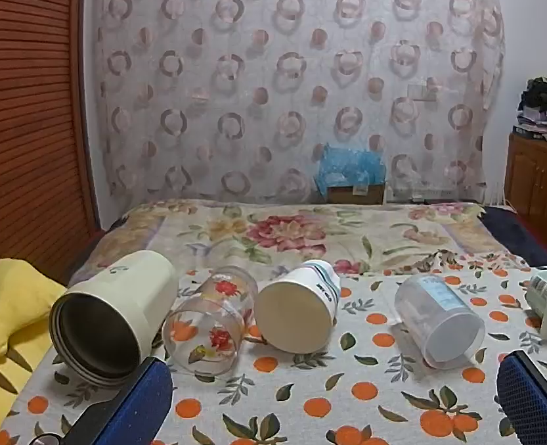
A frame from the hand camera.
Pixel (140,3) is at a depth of 1926 mm.
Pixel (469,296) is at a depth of 412 mm.
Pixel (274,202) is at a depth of 2283 mm.
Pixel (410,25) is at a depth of 1912 mm.
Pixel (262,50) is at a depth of 2017 mm.
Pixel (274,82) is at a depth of 2074 mm.
